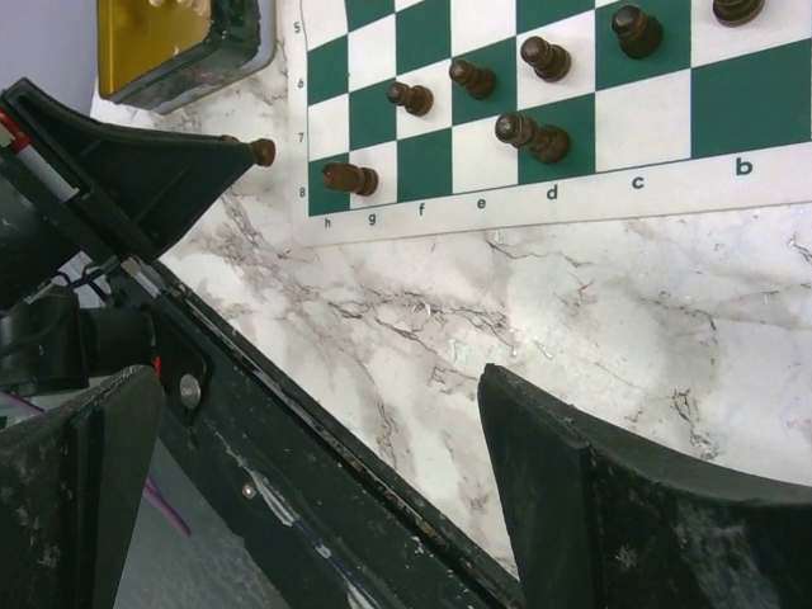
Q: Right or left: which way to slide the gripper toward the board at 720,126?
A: right
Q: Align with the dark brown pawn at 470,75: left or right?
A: right
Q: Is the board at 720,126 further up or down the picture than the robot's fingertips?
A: up
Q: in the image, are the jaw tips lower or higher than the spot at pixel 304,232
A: lower
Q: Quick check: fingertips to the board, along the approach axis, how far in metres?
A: 0.111
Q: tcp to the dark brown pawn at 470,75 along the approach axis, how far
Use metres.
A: 0.178
